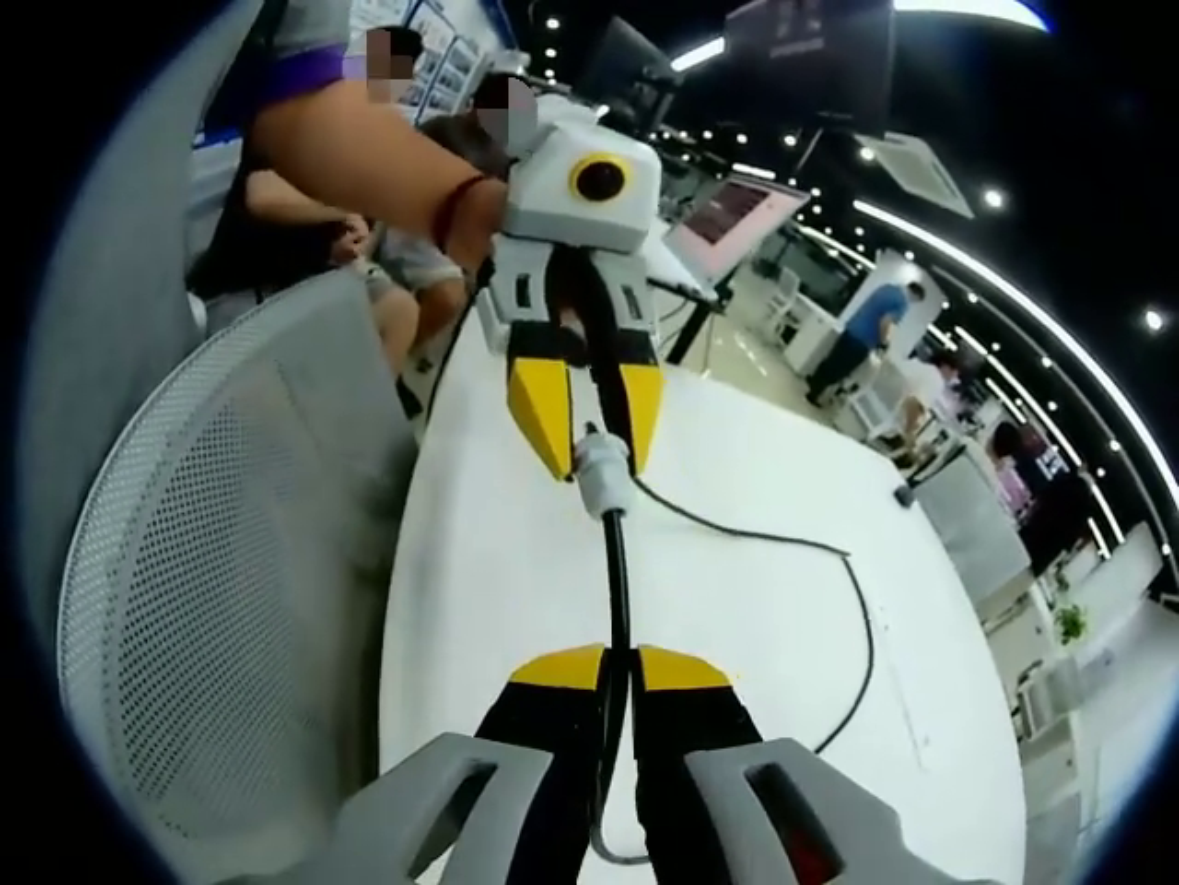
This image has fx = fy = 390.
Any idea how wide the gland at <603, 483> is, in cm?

1.9cm

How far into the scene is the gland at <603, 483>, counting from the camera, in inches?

5.2in

